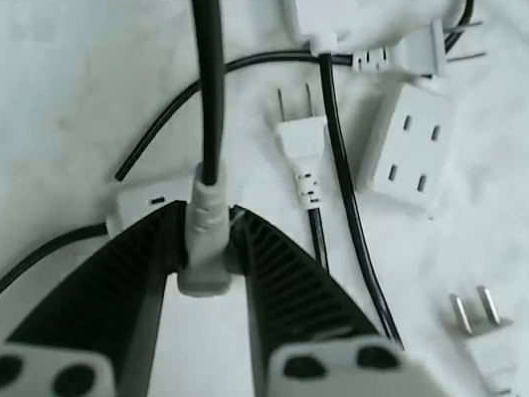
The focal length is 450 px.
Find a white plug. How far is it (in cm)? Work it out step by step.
Location: (406, 154)
Opposite edges: (393, 198), (428, 92)
Apparent size = sqrt((428 - 393)^2 + (198 - 92)^2) = 112 px
Real size ≈ 4.8 cm
Distance from the camera = focal length * real size / apparent size = 450 * 4.8 / 112 = 19.3 cm
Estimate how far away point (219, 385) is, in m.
0.188
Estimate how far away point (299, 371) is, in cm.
7.4
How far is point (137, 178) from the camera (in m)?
0.203
